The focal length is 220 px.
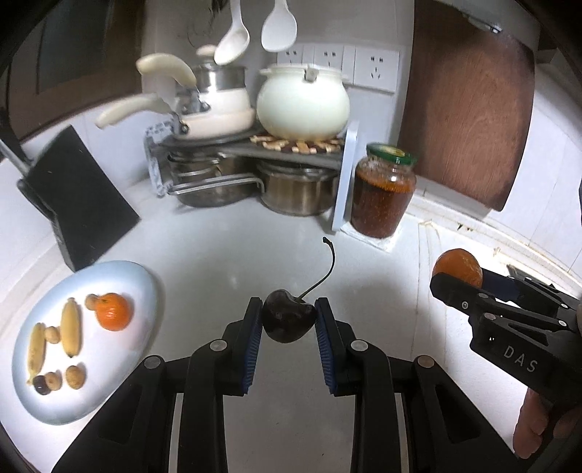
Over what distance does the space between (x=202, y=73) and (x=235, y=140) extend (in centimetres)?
14.3

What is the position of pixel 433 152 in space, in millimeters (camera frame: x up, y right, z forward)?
(177, 273, 327)

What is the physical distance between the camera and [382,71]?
0.297m

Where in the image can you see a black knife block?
[78, 204]

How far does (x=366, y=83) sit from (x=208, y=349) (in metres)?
0.472

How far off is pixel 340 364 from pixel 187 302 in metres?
0.233

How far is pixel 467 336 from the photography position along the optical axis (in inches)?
8.37

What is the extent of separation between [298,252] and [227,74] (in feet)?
1.097

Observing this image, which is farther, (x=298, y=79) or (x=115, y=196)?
(x=115, y=196)

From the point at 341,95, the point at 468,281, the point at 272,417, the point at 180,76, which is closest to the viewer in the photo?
the point at 468,281

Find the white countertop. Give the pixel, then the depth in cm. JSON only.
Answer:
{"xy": [226, 247], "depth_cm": 33.1}

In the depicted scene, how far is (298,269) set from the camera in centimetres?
30.4

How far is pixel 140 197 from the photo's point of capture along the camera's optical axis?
1.424 ft

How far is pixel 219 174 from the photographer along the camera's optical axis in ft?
1.210

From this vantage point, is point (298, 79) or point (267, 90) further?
point (267, 90)

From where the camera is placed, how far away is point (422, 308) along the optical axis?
254mm

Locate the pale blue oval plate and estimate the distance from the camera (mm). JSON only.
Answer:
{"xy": [120, 269], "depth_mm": 253}

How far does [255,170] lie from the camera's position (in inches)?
15.42

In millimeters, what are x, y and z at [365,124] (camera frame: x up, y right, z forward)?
(248, 157, 386)

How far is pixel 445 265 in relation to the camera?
0.439ft
